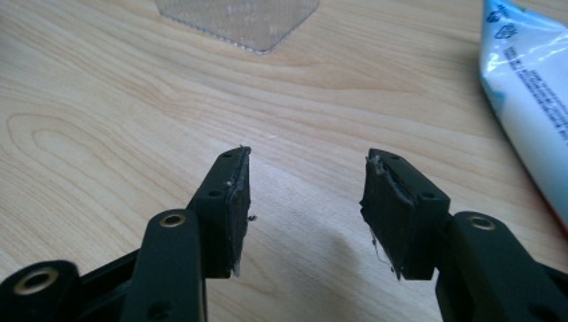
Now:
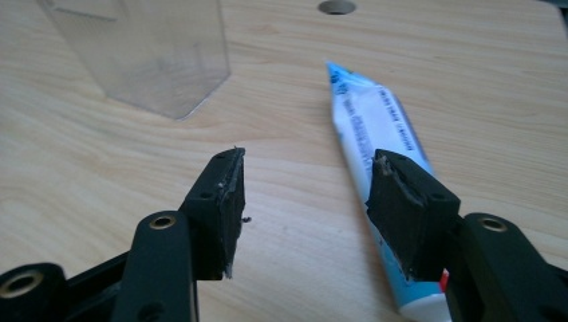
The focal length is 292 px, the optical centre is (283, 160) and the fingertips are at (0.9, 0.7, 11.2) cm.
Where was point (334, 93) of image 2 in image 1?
[491, 36]
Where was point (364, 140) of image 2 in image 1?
[552, 103]
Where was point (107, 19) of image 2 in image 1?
out of view
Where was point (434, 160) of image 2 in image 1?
out of view
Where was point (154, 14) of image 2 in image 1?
out of view
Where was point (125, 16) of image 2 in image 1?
out of view
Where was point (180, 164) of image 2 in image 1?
[269, 109]
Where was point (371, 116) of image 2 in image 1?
[557, 71]
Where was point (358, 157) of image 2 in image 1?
[544, 126]
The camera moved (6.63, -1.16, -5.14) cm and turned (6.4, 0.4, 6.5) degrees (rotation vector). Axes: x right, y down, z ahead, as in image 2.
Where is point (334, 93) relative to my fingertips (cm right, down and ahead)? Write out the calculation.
Same point in image 1: (491, 36)
Lens distortion: small
With the camera's turn undone = (491, 36) rotated by (-6.4, -0.4, -6.5) degrees = (466, 52)
Disparity in x = 466 − 334 = 132 px
Pixels from centre = 466 − 283 = 183 px
Depth = (focal length × move right − pixels from centre × move ahead) / disparity = (292 × 6.63 − 183 × (-5.14)) / 132 = (1935.96 − (-940.62)) / 132 = 2876.58 / 132 = 21.8 cm
Right of the camera = (x − centre x) × depth / focal length = (334 − 283) × 21.8 / 292 = 3.8 cm
Down from the camera = (y − centre y) × depth / focal length = (93 − 160) × 21.8 / 292 = -5.0 cm
Offset = (right, down, depth) − fingertips = (3.8, -5.0, 21.8) − (0.9, 0.7, 11.2) = (2.9, -5.7, 10.6) cm
Between the fingers? no
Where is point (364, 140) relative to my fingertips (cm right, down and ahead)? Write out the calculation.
Same point in image 1: (552, 103)
Lens distortion: small
With the camera's turn undone = (552, 103) rotated by (-6.4, -0.4, -6.5) degrees = (537, 107)
Disparity in x = 537 − 364 = 173 px
Pixels from centre = 537 − 283 = 254 px
Depth = (focal length × move right − pixels from centre × move ahead) / disparity = (292 × 6.63 − 254 × (-5.14)) / 173 = (1935.96 − (-1305.56)) / 173 = 3241.52 / 173 = 18.7 cm
Right of the camera = (x − centre x) × depth / focal length = (364 − 283) × 18.7 / 292 = 5.2 cm
Down from the camera = (y − centre y) × depth / focal length = (140 − 160) × 18.7 / 292 = -1.3 cm
Offset = (right, down, depth) − fingertips = (5.2, -1.3, 18.7) − (0.9, 0.7, 11.2) = (4.3, -2.0, 7.5) cm
Between the fingers? no
